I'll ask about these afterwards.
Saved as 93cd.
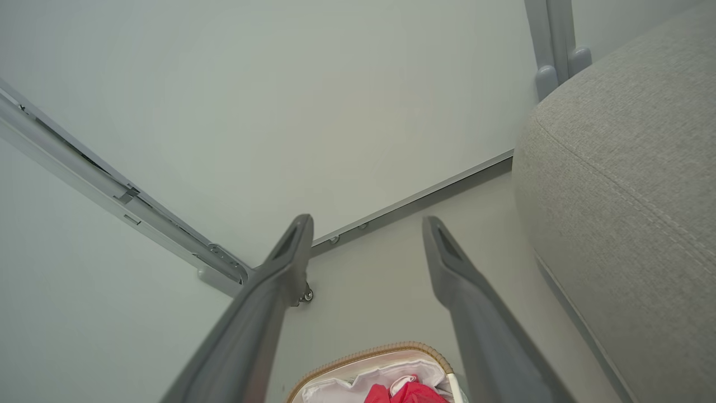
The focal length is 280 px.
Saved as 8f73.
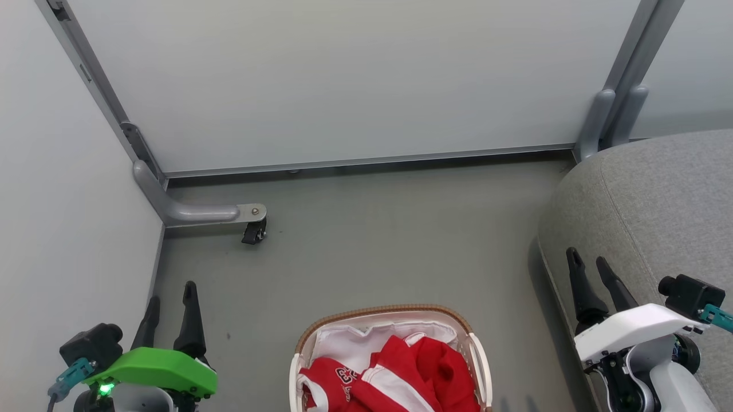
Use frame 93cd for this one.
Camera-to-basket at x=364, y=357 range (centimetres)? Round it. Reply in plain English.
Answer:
43 centimetres from the camera.
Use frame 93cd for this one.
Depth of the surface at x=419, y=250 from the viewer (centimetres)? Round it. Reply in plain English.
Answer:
About 70 centimetres.
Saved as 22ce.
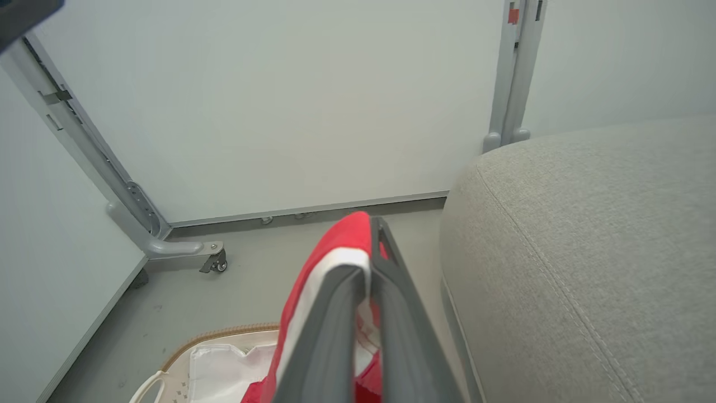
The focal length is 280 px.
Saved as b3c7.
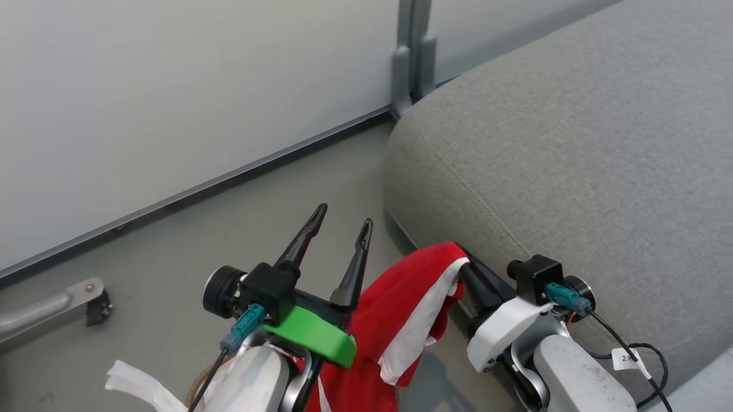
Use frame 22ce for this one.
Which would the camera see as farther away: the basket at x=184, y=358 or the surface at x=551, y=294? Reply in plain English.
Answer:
The basket at x=184, y=358.
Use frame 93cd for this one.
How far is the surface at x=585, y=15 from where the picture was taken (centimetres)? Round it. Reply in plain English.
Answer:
Around 48 centimetres.
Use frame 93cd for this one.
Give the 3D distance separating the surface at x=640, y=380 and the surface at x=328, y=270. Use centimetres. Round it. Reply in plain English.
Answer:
That's roughly 69 centimetres.
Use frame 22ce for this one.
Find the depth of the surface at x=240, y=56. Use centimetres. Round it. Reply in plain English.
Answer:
About 56 centimetres.
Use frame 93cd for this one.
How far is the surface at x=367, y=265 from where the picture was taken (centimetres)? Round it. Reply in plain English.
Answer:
Estimated at 76 centimetres.
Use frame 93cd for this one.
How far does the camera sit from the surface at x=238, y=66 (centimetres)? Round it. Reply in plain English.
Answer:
The depth is 53 centimetres.
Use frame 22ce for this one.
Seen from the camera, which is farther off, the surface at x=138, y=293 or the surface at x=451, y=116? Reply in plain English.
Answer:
That's the surface at x=138, y=293.
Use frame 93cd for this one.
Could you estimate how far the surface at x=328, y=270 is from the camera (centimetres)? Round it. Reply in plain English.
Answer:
It's roughly 83 centimetres from the lens.
